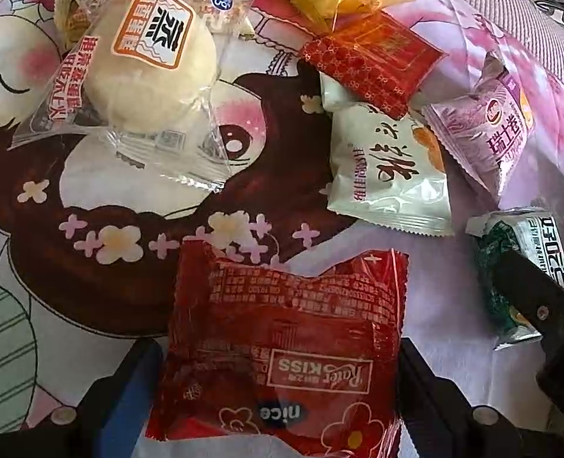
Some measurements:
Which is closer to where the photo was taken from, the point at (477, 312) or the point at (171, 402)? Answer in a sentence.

Weighing the point at (477, 312) against the point at (171, 402) for camera distance, the nearer is the point at (171, 402).

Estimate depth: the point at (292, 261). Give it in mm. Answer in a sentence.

The point at (292, 261) has a depth from the camera of 139 mm.

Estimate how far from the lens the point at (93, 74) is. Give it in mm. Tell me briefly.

The point at (93, 74) is at a depth of 102 mm.

